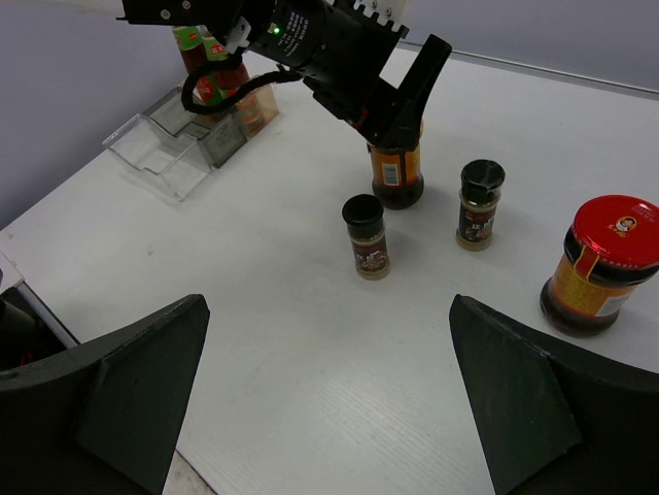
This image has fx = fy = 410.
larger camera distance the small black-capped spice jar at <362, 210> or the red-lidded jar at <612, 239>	small black-capped spice jar
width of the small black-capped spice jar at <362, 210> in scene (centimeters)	3.4
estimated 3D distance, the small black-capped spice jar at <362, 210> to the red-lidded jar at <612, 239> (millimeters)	202
